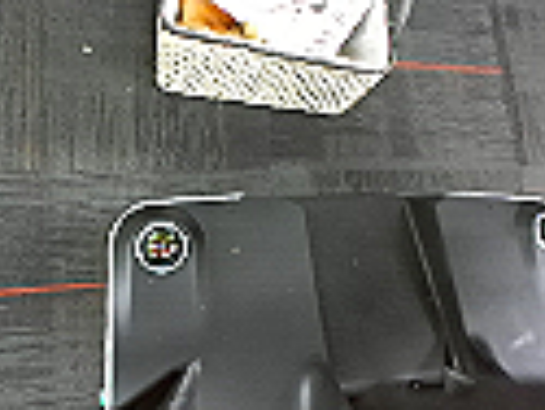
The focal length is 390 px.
Question: Estimate the camera's range to the spot at (311,281). Measure in m.
Answer: 0.463 m.

Question: Need depth of the floor seen at (6,133) from the camera. Measure in m.
Answer: 0.624 m.

Question: Measure the straight-line distance from the floor seen at (6,133) to the spot at (176,338). Measure in m.
Answer: 0.486 m.

Question: The spot at (41,316) is how far from the camera (m)?
Answer: 0.592 m.

Question: What's the depth to the basket seen at (272,67) (m)?
Answer: 0.661 m.

Question: Is it the spot at (89,198) or the spot at (281,359) that's closer to the camera?
Answer: The spot at (281,359).

